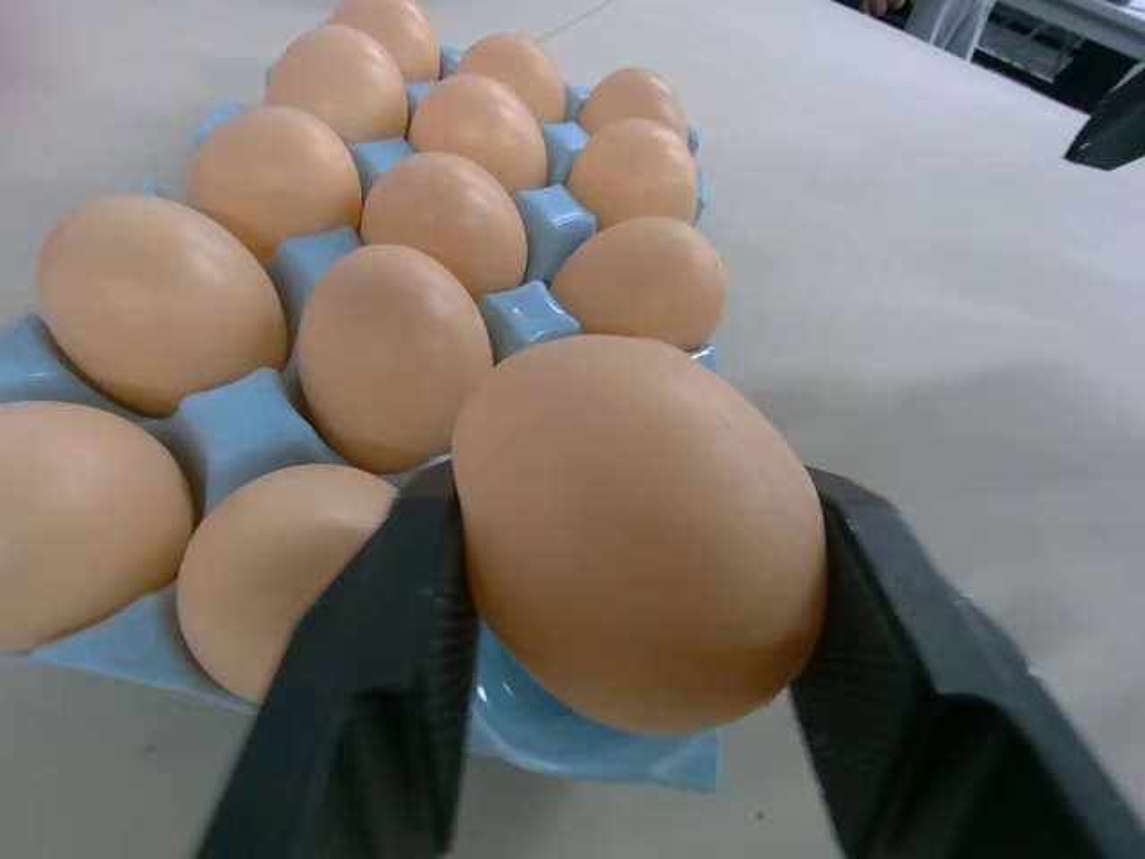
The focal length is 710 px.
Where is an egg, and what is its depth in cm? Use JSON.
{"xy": [634, 528], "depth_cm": 7.0}
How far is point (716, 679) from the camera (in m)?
0.07
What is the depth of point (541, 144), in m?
0.20
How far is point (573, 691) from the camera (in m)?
0.07
